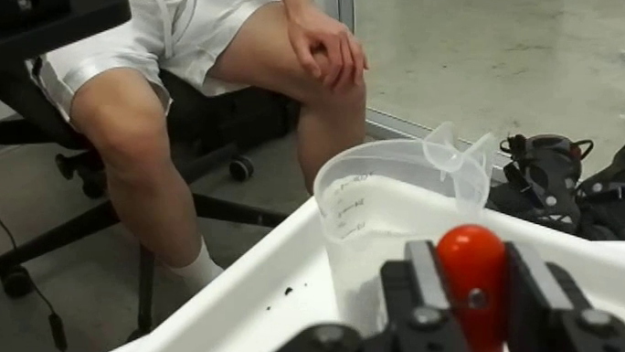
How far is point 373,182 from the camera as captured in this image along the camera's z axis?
0.344 metres

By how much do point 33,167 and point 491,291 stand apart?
6.256 feet

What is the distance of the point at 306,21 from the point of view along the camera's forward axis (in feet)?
3.512

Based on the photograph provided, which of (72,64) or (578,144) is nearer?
(72,64)

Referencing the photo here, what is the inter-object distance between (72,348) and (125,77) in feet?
1.958

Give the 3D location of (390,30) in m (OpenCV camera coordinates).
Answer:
(0.311, -0.573, 2.681)

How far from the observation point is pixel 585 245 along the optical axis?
361mm

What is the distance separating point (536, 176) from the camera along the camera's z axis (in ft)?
4.824

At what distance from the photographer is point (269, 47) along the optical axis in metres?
1.107

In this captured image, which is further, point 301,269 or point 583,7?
point 583,7

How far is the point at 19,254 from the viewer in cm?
140.0

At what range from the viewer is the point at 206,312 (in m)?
0.339

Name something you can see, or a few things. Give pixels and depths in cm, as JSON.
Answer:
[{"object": "seated person", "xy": [224, 22], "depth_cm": 114.2}]

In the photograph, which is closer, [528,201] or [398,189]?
[398,189]

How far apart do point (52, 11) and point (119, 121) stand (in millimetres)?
522

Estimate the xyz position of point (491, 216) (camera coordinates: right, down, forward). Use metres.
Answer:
(0.103, 0.023, 0.383)

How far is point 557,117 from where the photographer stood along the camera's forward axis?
2.010 meters

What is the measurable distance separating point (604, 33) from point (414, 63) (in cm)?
75.8
